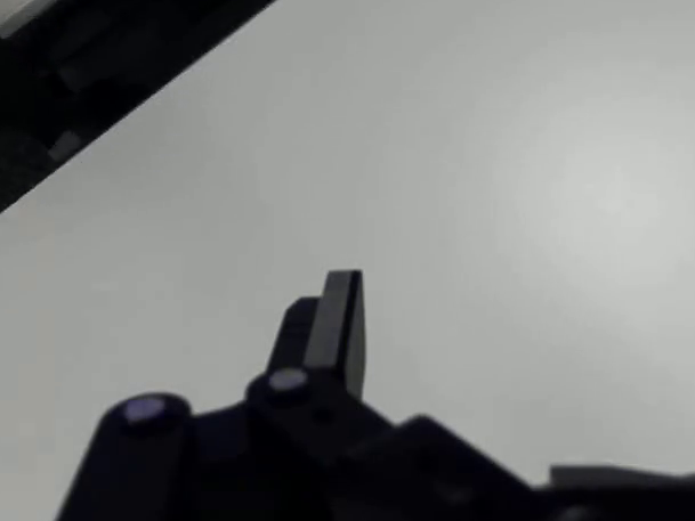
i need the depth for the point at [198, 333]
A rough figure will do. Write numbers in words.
Forty-nine centimetres
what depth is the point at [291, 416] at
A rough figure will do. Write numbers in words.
Eleven centimetres
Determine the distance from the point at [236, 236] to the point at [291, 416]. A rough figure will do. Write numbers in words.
Thirty-eight centimetres
